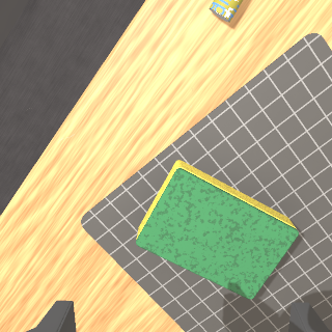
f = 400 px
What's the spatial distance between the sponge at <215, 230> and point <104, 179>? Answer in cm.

10.5 cm

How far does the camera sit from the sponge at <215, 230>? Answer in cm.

32.4 cm

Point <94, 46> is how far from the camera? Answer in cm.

119.9 cm

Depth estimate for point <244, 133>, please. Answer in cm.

33.5 cm

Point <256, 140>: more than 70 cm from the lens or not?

no

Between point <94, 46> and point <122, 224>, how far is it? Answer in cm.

94.3 cm

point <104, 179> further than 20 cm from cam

yes

